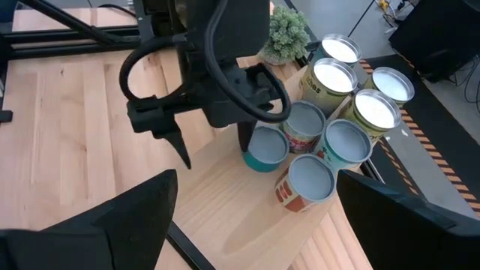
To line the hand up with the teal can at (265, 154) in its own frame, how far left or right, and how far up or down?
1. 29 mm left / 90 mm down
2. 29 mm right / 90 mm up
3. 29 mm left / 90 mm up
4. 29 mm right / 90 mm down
4
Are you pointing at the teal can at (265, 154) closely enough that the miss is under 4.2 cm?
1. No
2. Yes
1
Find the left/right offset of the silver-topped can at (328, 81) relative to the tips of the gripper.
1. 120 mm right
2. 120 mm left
1
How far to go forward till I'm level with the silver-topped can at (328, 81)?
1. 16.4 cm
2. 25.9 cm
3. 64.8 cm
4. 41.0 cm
2
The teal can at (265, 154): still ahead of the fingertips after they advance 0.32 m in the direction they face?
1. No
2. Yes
1
